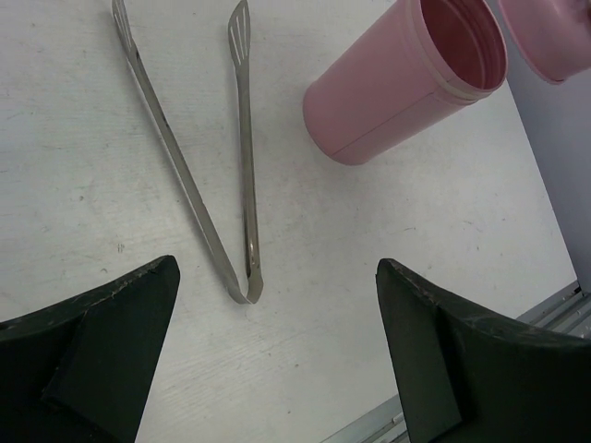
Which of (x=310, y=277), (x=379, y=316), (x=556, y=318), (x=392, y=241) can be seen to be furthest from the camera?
(x=556, y=318)

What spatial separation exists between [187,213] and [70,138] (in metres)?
0.10

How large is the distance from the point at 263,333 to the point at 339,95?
0.22 m

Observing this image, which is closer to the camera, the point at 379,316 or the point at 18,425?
the point at 18,425

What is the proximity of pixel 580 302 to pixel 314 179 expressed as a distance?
52.8 centimetres

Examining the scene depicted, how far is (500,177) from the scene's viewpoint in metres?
0.54

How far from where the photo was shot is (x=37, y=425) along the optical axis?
0.07 metres

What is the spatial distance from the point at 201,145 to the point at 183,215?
6.6 cm

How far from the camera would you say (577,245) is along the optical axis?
613 millimetres

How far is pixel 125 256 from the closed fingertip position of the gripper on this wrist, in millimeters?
167

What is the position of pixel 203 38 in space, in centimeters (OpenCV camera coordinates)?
(-8.0, -17.7, 34.1)

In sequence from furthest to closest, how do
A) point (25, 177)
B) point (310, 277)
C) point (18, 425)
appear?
point (310, 277)
point (25, 177)
point (18, 425)

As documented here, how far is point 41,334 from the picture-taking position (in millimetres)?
72

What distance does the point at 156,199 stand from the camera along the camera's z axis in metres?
0.29

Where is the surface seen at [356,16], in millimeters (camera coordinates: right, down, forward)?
(87, -265, 455)

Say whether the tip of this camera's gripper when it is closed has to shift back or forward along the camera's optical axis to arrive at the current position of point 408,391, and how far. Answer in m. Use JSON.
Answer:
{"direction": "back", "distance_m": 0.039}

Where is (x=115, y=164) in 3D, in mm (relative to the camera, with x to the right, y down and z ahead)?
(-134, -47, 279)

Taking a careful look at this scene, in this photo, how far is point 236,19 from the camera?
361 mm

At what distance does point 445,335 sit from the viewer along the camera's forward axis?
0.275 ft

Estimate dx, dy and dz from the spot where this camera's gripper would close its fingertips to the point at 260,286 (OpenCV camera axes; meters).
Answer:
(-0.017, 0.034, 0.151)

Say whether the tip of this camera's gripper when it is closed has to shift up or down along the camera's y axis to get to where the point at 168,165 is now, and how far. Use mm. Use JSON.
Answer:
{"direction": "up", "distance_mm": 66}

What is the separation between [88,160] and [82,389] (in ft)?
0.75

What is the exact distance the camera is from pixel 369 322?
0.36m

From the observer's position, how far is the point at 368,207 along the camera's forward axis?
15.60 inches

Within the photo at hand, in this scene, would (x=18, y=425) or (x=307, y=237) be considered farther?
(x=307, y=237)

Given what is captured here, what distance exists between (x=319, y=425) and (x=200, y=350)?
0.13 m

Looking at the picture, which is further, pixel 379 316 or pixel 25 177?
pixel 379 316
